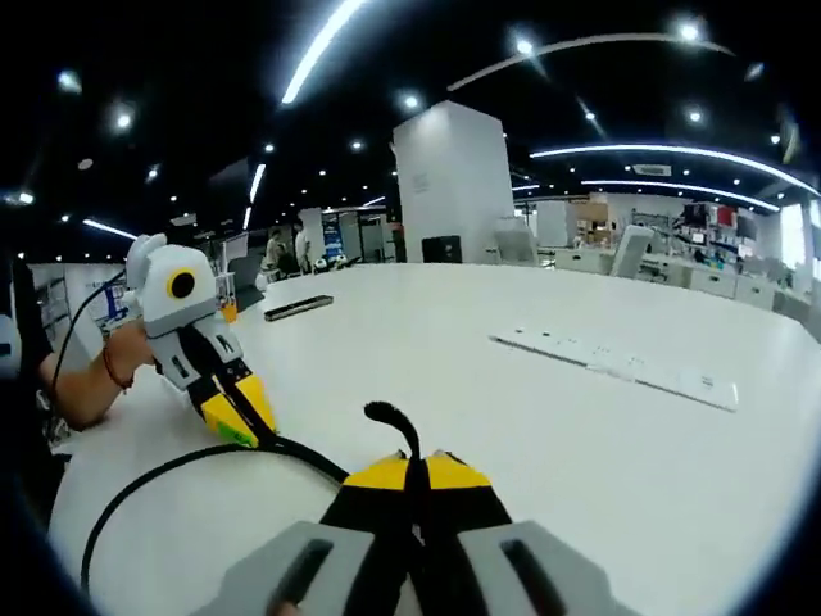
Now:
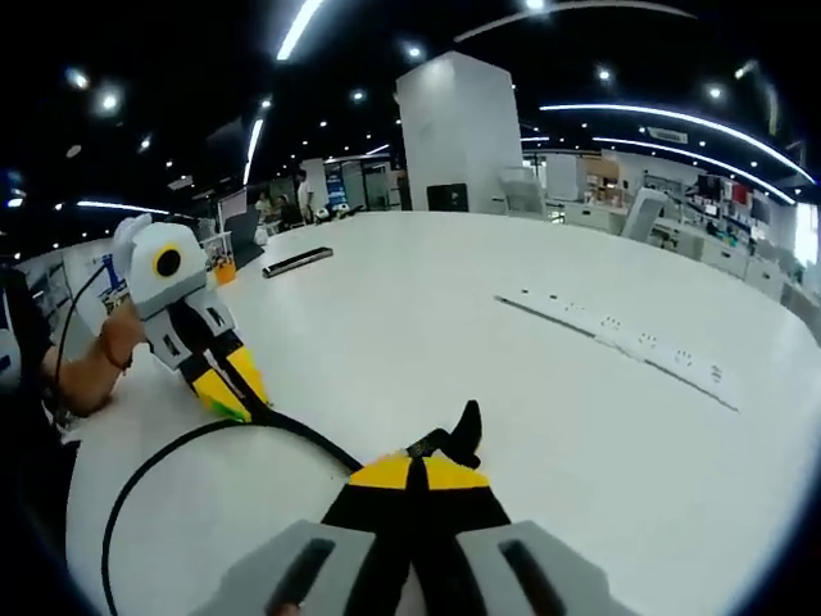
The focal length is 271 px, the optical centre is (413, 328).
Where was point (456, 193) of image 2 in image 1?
[449, 245]
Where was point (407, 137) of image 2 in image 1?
[402, 189]
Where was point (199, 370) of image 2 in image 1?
[207, 393]
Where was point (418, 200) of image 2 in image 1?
[413, 253]
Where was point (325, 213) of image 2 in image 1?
[323, 263]
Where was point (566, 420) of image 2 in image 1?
[563, 437]
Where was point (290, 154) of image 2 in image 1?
[289, 202]
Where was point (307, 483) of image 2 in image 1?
[314, 502]
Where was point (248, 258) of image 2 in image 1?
[249, 302]
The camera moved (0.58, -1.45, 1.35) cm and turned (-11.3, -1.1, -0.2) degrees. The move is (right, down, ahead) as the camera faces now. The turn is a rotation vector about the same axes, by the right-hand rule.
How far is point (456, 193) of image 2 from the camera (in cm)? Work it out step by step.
In image 1: (449, 245)
Lens distortion: too large to triangulate
Depth ≈ 237.2 cm
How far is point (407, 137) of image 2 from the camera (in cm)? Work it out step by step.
In image 1: (402, 189)
Lens distortion: too large to triangulate
Depth ≈ 267.5 cm
